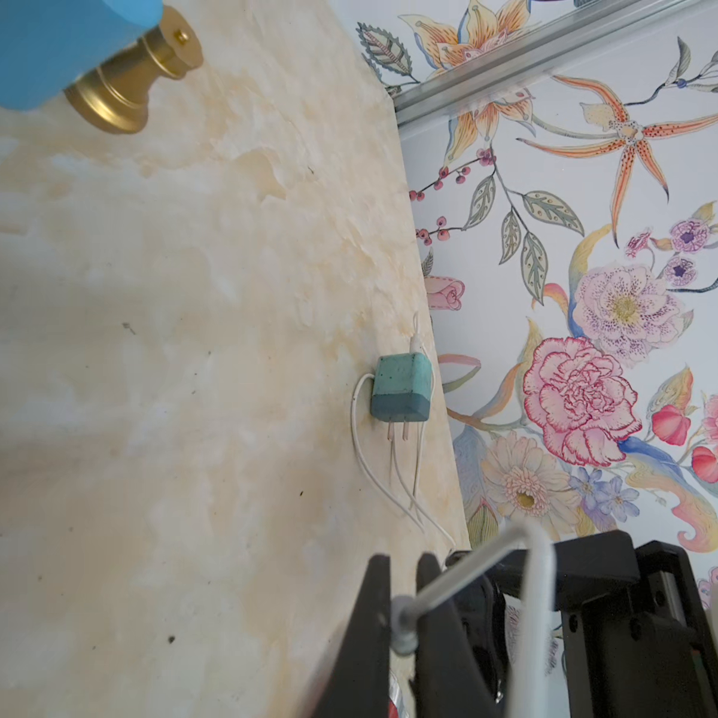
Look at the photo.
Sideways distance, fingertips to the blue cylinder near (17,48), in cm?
About 10.4 centimetres left.
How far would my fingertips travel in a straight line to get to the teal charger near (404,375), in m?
Close to 0.214 metres.
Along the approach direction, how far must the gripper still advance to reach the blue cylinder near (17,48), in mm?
Estimated 68 millimetres.
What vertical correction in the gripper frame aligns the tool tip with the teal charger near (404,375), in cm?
It's 6.7 centimetres down in the gripper's frame.
